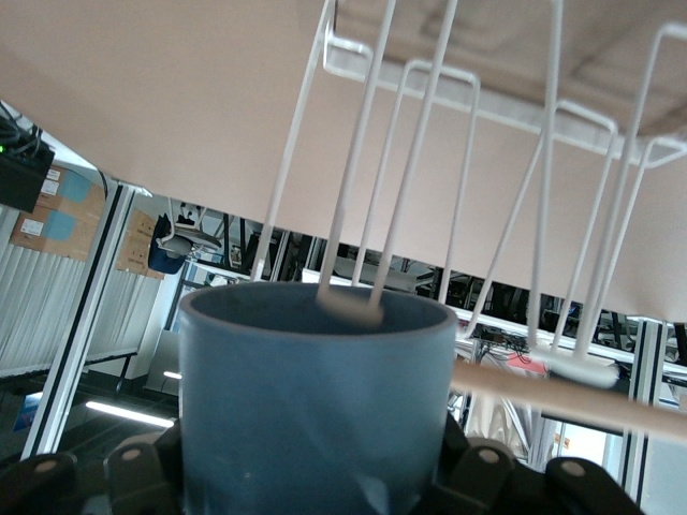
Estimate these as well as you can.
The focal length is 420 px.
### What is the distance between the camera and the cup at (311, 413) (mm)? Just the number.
89

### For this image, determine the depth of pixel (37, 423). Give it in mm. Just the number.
814

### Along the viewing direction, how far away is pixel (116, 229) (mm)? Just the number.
877

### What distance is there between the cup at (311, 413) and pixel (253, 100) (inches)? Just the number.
12.5

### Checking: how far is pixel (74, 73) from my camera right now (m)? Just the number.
0.383

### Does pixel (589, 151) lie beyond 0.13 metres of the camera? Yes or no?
yes

